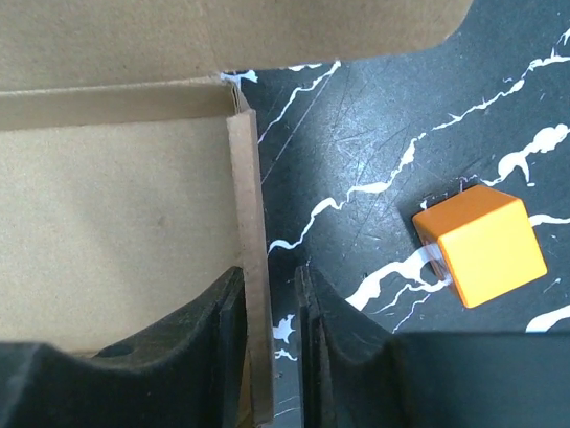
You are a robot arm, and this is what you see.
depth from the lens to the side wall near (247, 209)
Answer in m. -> 0.113 m
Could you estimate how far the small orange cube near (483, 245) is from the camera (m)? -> 0.128 m
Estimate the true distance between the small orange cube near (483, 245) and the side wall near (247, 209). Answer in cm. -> 7.5 cm
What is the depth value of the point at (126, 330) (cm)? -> 16.1 cm
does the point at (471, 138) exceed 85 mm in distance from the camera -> yes
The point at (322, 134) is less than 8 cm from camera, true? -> no
